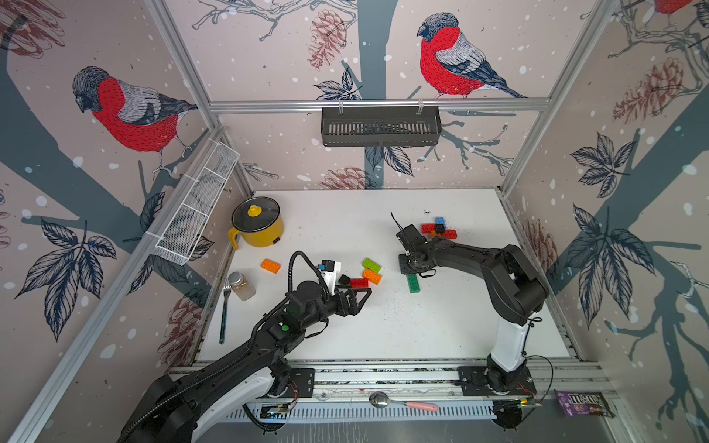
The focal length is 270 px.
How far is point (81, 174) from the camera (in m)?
0.55
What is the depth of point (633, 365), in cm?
66.9
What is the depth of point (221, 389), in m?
0.47
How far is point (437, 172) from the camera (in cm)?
120.3
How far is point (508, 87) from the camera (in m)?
0.92
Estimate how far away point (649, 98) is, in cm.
59.4
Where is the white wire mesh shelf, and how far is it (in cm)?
(179, 233), 81.1 cm
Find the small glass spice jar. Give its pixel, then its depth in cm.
(241, 286), 85.3 cm
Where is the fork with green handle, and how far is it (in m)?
(226, 290), 0.925 m
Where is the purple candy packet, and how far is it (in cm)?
(590, 403), 69.6 cm
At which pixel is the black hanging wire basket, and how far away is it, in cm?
(346, 126), 107.8 cm
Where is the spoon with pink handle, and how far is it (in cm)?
(377, 399), 73.5 cm
